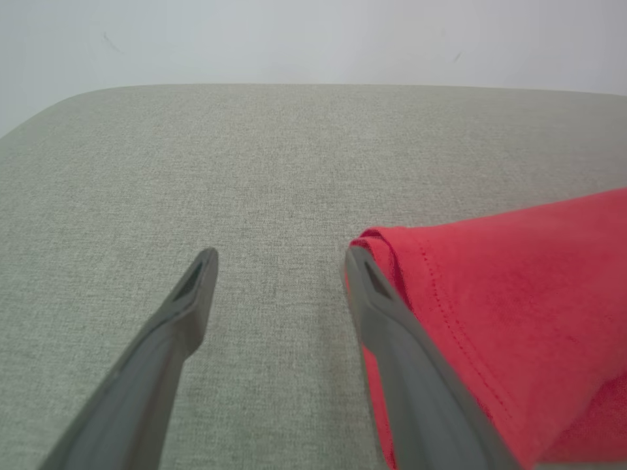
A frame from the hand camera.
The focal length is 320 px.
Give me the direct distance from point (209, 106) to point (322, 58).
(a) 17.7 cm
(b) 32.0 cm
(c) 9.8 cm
b
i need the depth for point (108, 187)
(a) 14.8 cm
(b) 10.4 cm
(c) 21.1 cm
c
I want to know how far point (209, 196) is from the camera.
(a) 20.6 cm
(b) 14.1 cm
a
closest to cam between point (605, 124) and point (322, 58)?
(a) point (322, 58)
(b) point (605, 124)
b
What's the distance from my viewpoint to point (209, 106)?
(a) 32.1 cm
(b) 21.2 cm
a
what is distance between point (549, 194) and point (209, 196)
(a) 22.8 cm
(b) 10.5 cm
a
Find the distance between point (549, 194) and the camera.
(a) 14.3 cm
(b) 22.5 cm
b
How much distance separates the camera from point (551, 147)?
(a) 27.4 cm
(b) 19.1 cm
a
